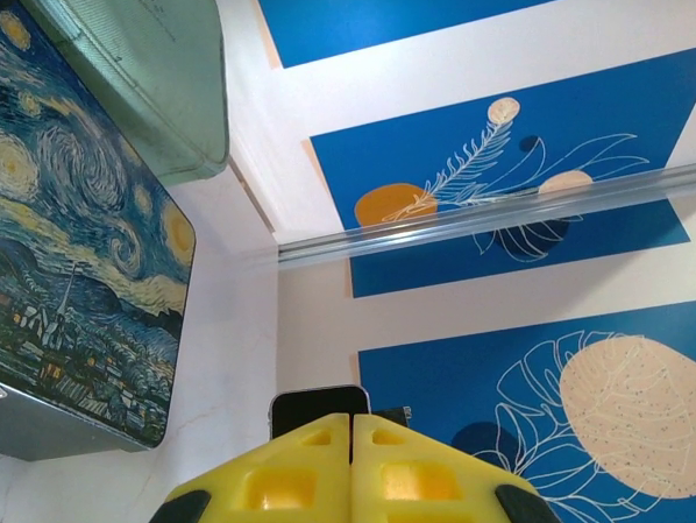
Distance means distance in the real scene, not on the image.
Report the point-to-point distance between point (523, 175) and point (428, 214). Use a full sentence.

The vector from point (523, 175) to point (428, 214) has a length of 7.5 inches.

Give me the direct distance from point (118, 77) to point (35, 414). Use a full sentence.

Measured point to point, point (118, 77) and point (35, 414) are 8.6 inches apart.

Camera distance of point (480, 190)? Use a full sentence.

Point (480, 190) sits 34.8 inches from the camera.

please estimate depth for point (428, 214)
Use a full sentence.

From the lens, point (428, 214) is about 36.6 inches away.

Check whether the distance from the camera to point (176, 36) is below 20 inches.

Yes.

